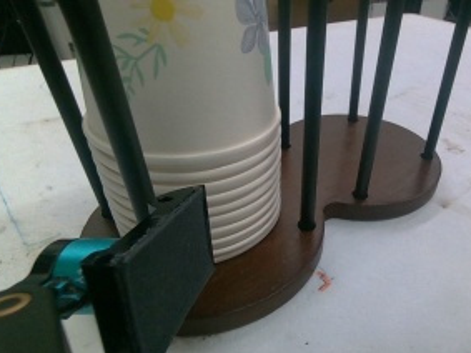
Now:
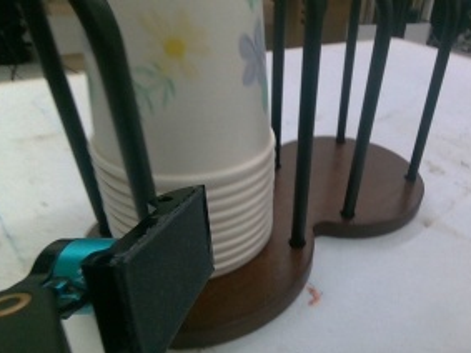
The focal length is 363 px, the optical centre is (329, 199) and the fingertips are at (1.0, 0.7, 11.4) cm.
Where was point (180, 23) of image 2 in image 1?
out of view
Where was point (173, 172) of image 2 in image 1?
[171, 149]
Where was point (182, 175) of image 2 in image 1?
[180, 153]
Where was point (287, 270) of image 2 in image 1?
[295, 254]
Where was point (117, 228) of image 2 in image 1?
[118, 212]
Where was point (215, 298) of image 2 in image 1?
[221, 284]
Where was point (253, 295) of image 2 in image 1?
[260, 280]
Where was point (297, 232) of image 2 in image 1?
[306, 215]
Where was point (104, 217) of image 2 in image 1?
[105, 201]
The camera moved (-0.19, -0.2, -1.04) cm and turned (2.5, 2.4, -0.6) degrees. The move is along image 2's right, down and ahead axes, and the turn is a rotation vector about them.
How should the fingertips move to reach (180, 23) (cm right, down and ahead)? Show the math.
Same point in image 1: out of view, so can't triangulate
Depth ≈ 10.4 cm
Right of the camera = (x - centre x) · depth / focal length = (180 - 329) · 10.4 / 363 = -4.3 cm
Down from the camera = (y - centre y) · depth / focal length = (23 - 199) · 10.4 / 363 = -5.0 cm
Offset = (right, down, depth) - fingertips = (-4.3, -5.0, 10.4) - (1.0, 0.7, 11.4) = (-5.3, -5.7, -1.0) cm
Would the fingertips close on that exact spot? no
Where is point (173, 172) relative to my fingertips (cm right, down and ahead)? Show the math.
Same point in image 1: (171, 149)
Lens distortion: small
Without the rotation = (171, 149) rotated by (-2.5, -2.4, 0.6) degrees = (154, 162)
Parallax in x = 154 - 173 = -19 px
Pixels from centre = 154 - 329 = -175 px
Depth = (focal length · move right - pixels from centre · move ahead) / parallax = (363 · (-0.19) - (-175) · (-1.04)) / (-19) = (-68.97 - 182) / (-19) = -250.97 / (-19) = 13.2 cm
Right of the camera = (x - centre x) · depth / focal length = (173 - 329) · 13.2 / 363 = -5.7 cm
Down from the camera = (y - centre y) · depth / focal length = (172 - 199) · 13.2 / 363 = -1.0 cm
Offset = (right, down, depth) - fingertips = (-5.7, -1.0, 13.2) - (1.0, 0.7, 11.4) = (-6.7, -1.7, 1.8) cm
Would the fingertips close on that exact spot? no
